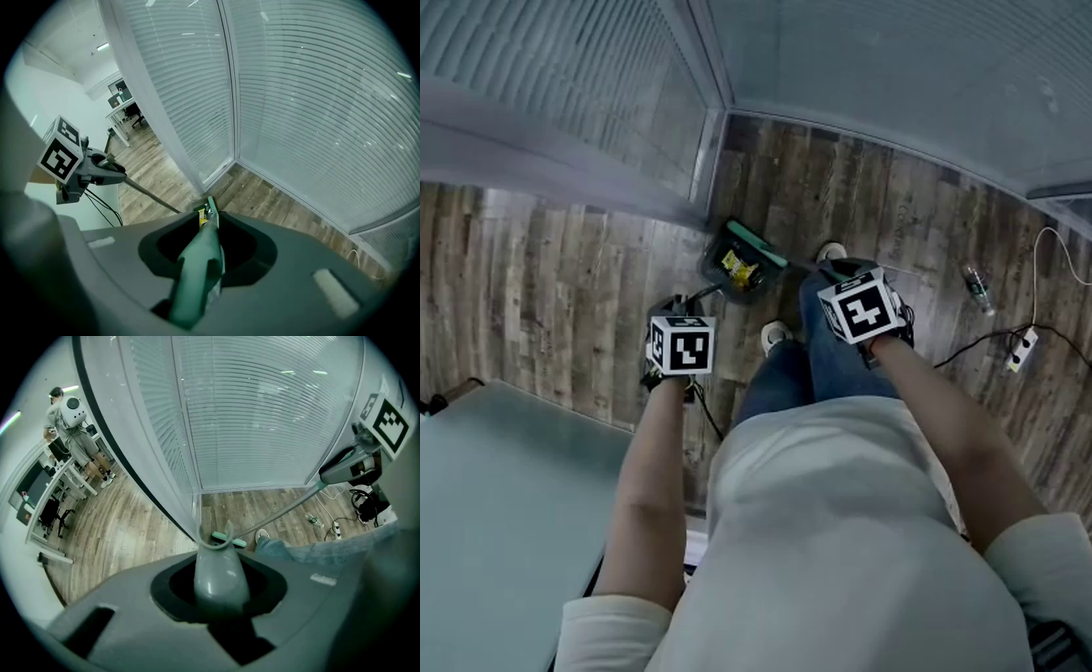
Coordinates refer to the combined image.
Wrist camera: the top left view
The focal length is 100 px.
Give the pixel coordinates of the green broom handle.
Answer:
[197,272]

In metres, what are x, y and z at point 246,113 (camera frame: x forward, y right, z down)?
(0.534, 0.223, -0.310)

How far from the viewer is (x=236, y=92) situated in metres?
0.472

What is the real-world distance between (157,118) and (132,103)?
6.373ft

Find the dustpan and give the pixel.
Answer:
(204, 215)

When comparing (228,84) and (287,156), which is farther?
(287,156)

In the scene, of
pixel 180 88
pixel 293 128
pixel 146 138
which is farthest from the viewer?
pixel 146 138

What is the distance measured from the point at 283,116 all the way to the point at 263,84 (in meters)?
0.178

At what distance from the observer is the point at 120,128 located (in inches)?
65.12

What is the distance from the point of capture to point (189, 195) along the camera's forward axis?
825 millimetres

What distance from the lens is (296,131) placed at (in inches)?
14.80

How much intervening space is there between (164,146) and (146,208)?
768mm

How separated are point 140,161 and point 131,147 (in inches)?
27.60

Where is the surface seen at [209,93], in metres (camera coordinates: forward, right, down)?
(0.415, -0.003, -0.337)

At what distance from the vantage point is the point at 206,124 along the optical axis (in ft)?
1.698

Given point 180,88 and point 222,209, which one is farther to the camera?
point 222,209

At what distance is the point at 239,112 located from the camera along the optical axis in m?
0.565

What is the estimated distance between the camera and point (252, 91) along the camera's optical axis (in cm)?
41.5

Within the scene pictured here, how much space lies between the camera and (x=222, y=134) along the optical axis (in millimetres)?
659
